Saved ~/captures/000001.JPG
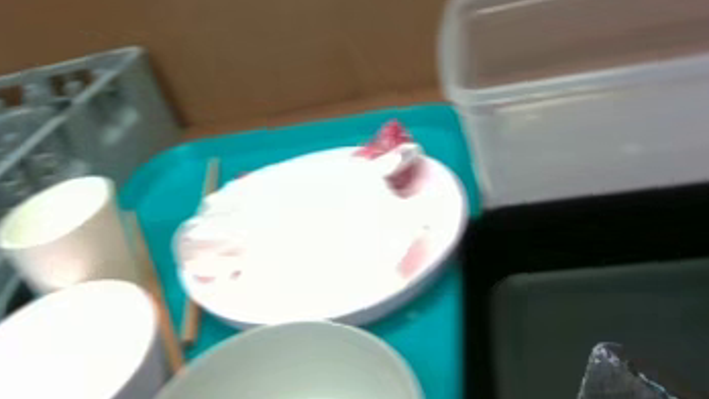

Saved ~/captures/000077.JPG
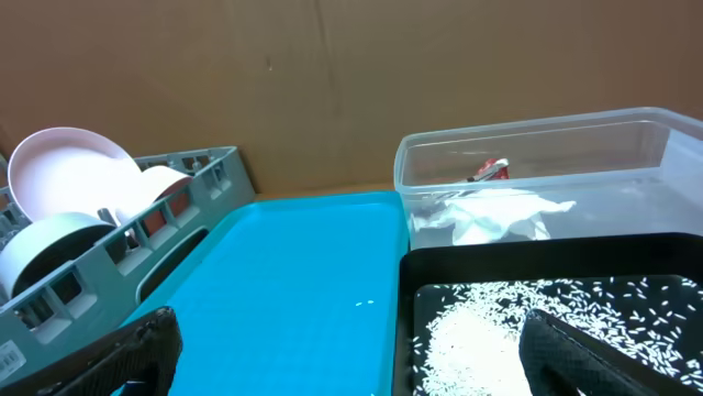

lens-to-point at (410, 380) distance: 27.7 centimeters
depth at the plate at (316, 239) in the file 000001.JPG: 45.2 centimeters
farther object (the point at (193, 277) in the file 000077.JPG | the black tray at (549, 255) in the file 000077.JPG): the point at (193, 277) in the file 000077.JPG
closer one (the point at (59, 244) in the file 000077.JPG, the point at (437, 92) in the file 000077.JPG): the point at (59, 244) in the file 000077.JPG
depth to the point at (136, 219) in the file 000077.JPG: 42.6 centimeters
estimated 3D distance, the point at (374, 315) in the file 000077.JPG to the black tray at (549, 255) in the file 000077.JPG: 17.8 centimeters
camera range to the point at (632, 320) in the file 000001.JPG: 33.6 centimeters
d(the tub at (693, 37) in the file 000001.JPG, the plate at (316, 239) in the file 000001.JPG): 29.5 centimeters
